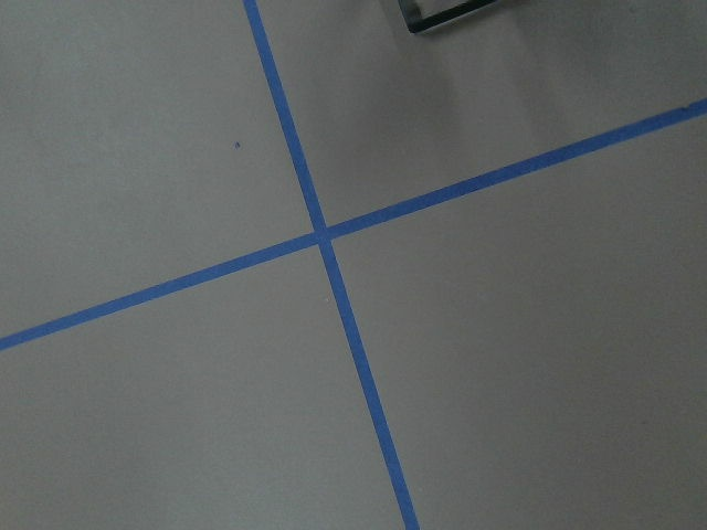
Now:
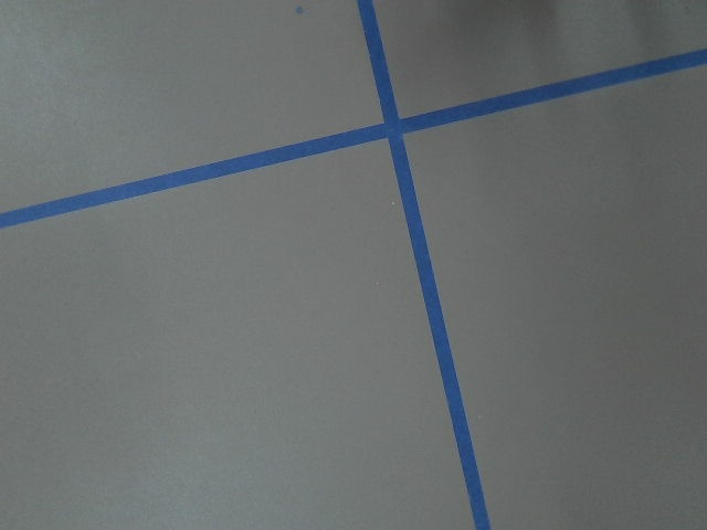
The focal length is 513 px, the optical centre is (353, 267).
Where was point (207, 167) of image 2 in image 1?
[173, 282]
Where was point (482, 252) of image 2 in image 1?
[410, 339]
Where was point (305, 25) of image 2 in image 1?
[243, 157]
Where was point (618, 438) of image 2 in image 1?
[557, 510]
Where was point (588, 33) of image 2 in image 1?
[487, 134]
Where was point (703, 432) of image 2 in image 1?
[644, 502]
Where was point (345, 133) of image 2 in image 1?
[282, 243]
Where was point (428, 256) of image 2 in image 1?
[362, 346]
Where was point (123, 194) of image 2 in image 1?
[110, 310]
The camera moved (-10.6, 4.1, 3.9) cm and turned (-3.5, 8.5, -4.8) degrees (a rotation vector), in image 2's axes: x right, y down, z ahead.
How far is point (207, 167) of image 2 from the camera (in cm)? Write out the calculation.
Same point in image 1: (173, 282)
Lens distortion: small
With the camera's turn undone = (173, 282) rotated by (3.5, -8.5, 4.8) degrees = (83, 231)
Shift in x = 83 - 207 = -124 px
Pixels from centre = 83 - 353 = -270 px
Depth = (focal length * move right - pixels from centre * move ahead) / shift = (513 * (-10.6) - (-270) * 3.9) / (-124) = (-5437.8 - (-1053)) / (-124) = -4384.8 / (-124) = 35.4 cm
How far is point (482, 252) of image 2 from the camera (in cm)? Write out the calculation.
Same point in image 1: (410, 339)
Lens distortion: small
With the camera's turn undone = (410, 339) rotated by (3.5, -8.5, 4.8) degrees = (329, 308)
Shift in x = 329 - 482 = -153 px
Pixels from centre = 329 - 353 = -24 px
Depth = (focal length * move right - pixels from centre * move ahead) / shift = (513 * (-10.6) - (-24) * 3.9) / (-153) = (-5437.8 - (-93.6)) / (-153) = -5344.2 / (-153) = 34.9 cm
